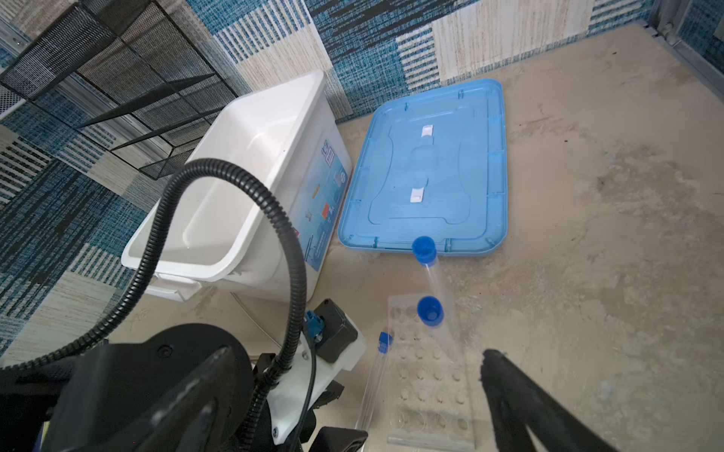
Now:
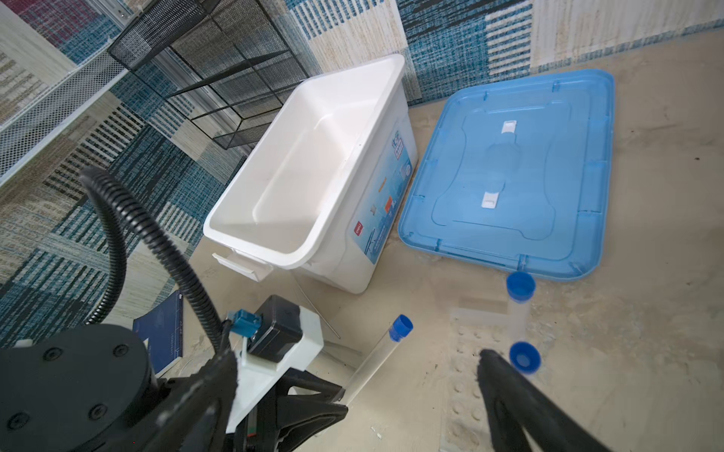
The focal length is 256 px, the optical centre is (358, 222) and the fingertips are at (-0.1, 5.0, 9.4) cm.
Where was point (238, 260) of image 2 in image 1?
[163, 284]
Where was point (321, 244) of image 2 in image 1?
[248, 249]
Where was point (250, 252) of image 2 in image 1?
[173, 272]
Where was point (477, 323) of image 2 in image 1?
[415, 308]
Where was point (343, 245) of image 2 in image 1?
[278, 252]
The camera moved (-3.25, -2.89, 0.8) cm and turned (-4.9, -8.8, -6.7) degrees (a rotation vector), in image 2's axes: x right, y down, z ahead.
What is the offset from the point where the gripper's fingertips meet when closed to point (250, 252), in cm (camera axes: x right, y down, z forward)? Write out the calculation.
In image 1: (173, 272)
Lens distortion: small
Without the rotation = (173, 272) rotated by (4.9, 8.8, 6.7) degrees = (226, 229)
Disparity in x = 226 - 250 = -24 px
Pixels from centre = 226 - 358 = -132 px
Depth = (focal length * move right - pixels from centre * move ahead) / disparity = (256 * (-3.25) - (-132) * 0.8) / (-24) = (-832 - (-105.6)) / (-24) = -726.4 / (-24) = 30.3 cm
Right of the camera: about -12.8 cm
Down from the camera: about 3.3 cm
From the fingertips = (right, down, depth) - fingertips = (-12.8, 3.3, 30.3) - (-0.1, 5.0, 9.4) = (-12.7, -1.7, 20.9) cm
Between the fingers? no
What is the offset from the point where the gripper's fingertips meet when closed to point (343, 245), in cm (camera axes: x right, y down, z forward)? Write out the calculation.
In image 1: (278, 252)
Lens distortion: small
Without the rotation = (278, 252) rotated by (4.9, 8.8, 6.7) degrees = (318, 222)
Disparity in x = 318 - 343 = -25 px
Pixels from centre = 318 - 358 = -40 px
Depth = (focal length * move right - pixels from centre * move ahead) / disparity = (256 * (-3.25) - (-40) * 0.8) / (-25) = (-832 - (-32)) / (-25) = -800 / (-25) = 32.0 cm
Right of the camera: about -1.8 cm
Down from the camera: about 2.7 cm
From the fingertips = (right, down, depth) - fingertips = (-1.8, 2.7, 32.0) - (-0.1, 5.0, 9.4) = (-1.7, -2.3, 22.6) cm
Between the fingers? no
